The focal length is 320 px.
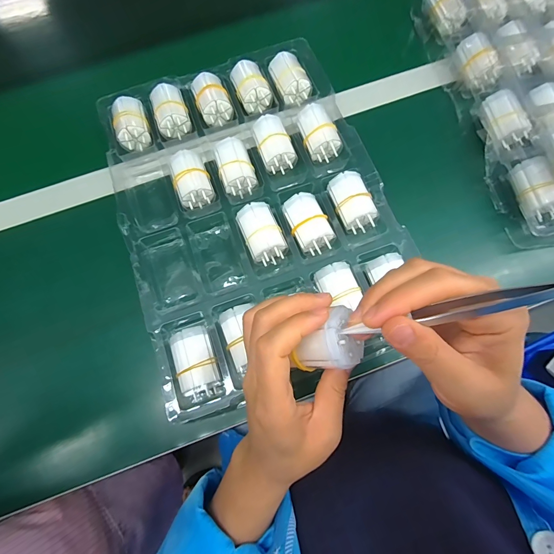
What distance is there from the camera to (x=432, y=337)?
16.2 cm

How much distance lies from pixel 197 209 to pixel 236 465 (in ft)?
0.84

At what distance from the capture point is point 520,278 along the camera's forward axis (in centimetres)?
34.0

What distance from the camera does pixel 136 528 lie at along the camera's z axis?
1.134 feet

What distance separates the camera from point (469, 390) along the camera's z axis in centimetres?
16.1

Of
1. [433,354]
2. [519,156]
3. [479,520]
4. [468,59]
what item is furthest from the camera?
[468,59]

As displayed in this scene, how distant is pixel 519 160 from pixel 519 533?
0.34 metres

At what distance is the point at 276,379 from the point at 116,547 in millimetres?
296

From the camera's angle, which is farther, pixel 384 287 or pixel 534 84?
pixel 534 84

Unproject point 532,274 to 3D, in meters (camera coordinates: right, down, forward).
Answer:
(0.273, -0.002, 0.339)

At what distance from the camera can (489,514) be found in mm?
188

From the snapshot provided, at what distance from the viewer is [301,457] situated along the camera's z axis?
19.9 centimetres

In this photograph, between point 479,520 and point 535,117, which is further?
point 535,117

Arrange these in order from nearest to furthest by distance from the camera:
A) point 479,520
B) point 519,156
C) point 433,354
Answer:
point 433,354 → point 479,520 → point 519,156

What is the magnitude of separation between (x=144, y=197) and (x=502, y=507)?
41.7 cm

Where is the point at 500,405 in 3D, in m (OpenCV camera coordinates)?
(0.120, 0.070, 0.171)

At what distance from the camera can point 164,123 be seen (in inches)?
14.69

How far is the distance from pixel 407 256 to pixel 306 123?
19.1cm

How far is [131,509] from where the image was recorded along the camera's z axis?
36.1 cm

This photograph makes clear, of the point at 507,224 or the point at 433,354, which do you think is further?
the point at 507,224

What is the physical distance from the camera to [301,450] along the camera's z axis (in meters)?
0.20

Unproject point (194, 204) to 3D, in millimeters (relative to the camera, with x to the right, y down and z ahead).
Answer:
(-93, -81, 355)

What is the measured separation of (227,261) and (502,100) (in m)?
0.35
